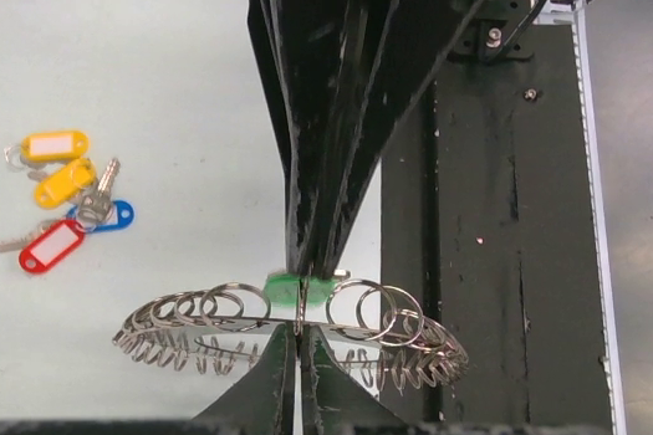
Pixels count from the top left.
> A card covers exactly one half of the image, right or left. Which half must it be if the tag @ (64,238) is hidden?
Left
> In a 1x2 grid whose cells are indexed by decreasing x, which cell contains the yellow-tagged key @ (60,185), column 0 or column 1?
Column 1
